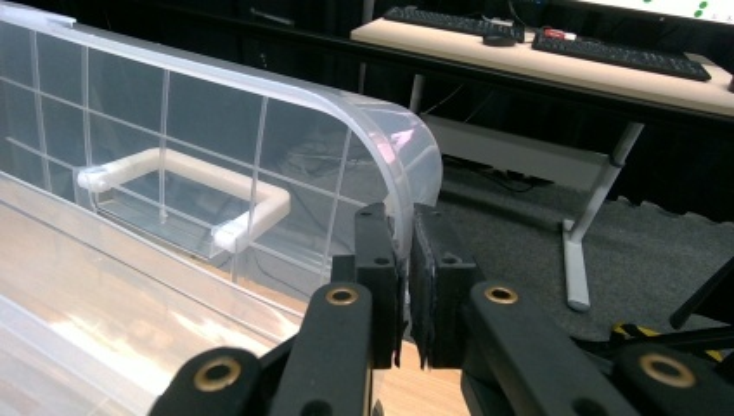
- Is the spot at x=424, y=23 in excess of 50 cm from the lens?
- Yes
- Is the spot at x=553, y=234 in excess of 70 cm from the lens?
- Yes
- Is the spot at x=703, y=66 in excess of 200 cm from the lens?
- No
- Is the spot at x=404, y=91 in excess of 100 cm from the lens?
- Yes
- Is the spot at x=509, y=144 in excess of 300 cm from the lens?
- No
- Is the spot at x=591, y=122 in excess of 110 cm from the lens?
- Yes
